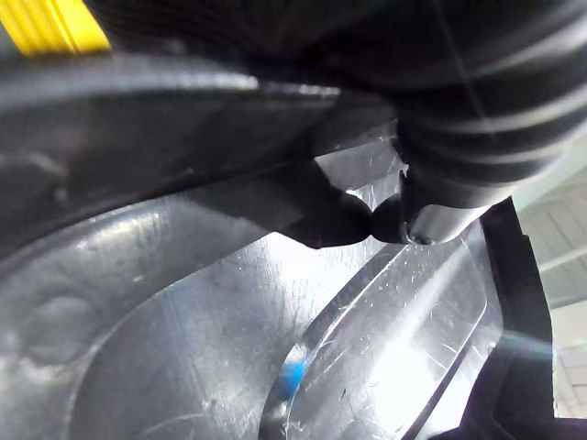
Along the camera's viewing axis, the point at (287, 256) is 10.7 centimetres out.
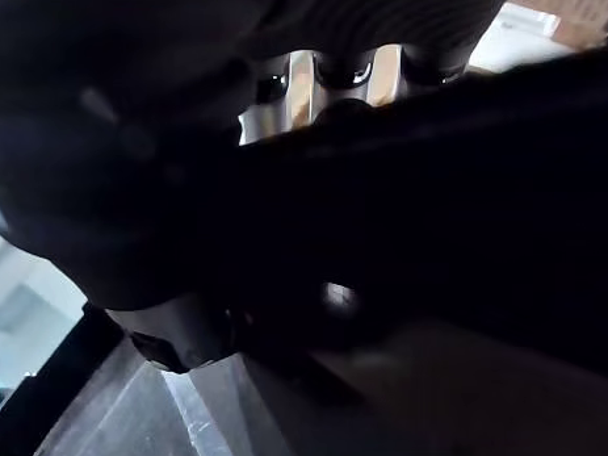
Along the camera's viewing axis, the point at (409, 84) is 12.2 centimetres out.
